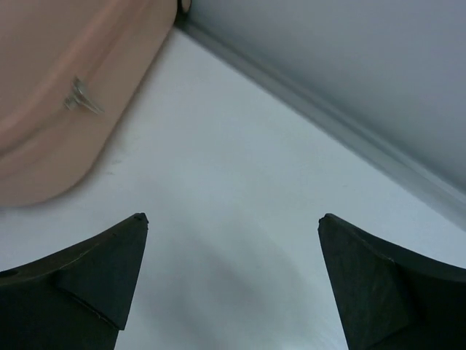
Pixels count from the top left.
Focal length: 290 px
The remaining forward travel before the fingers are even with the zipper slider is 0.133 meters.
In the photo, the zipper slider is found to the left of the gripper.
